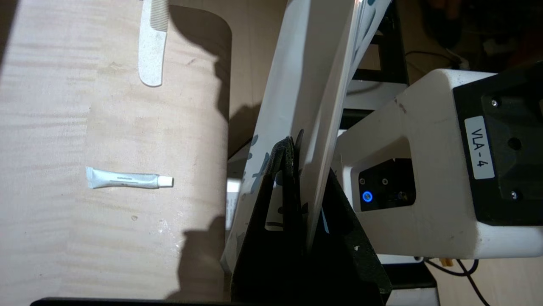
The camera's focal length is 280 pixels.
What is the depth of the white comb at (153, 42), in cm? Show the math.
Real span: about 2.6 cm
Endpoints: (139, 41), (165, 43)
Span in pixels = sqrt((165 - 139)^2 + (43 - 41)^2) = 26 px
Distance from the camera = focal length * real span / span in pixels = 280 * 2.6 / 26 = 28.0 cm
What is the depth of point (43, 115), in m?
0.248
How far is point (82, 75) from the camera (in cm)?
26.4
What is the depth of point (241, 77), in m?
1.157
